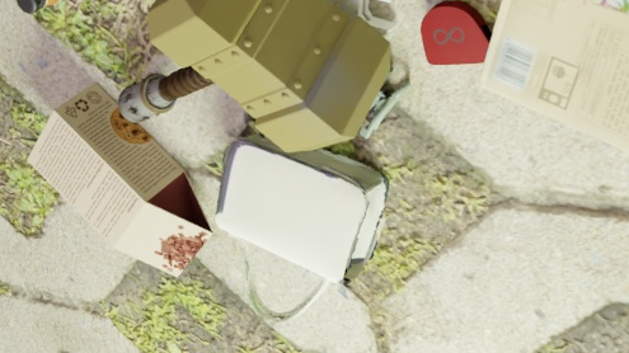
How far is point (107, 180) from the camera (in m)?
1.216
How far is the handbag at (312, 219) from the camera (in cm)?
111.4
